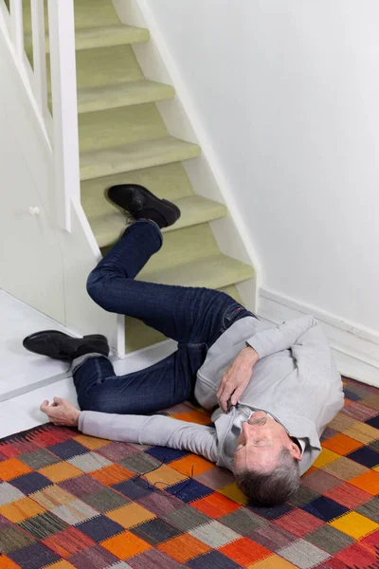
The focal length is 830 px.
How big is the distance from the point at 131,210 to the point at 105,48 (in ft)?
2.87

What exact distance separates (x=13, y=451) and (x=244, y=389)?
76 cm

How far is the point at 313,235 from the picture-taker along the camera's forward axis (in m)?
3.33

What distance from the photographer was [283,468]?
7.46ft

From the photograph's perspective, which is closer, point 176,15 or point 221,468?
point 221,468

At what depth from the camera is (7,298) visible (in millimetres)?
3709

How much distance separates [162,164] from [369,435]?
1.56 meters

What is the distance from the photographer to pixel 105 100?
350cm

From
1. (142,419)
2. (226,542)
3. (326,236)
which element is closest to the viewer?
(226,542)

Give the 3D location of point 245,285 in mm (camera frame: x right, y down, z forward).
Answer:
(250, 6, 3676)

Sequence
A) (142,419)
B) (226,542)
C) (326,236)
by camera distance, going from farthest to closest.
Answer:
(326,236)
(142,419)
(226,542)

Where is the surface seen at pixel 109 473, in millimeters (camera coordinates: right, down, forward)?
(-245, 578, 2535)

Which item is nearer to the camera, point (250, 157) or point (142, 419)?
point (142, 419)

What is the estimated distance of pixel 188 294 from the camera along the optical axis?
9.77 ft

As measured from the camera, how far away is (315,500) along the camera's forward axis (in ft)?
8.01

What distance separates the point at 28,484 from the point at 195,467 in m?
0.51

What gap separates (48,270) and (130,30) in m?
1.14

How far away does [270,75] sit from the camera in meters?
3.31

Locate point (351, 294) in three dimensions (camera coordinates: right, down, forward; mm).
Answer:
(634, 39, 3234)

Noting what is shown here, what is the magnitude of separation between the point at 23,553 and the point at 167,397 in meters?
0.85

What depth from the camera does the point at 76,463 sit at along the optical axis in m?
2.58

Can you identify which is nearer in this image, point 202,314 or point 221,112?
point 202,314

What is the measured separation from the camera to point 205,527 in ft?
7.54
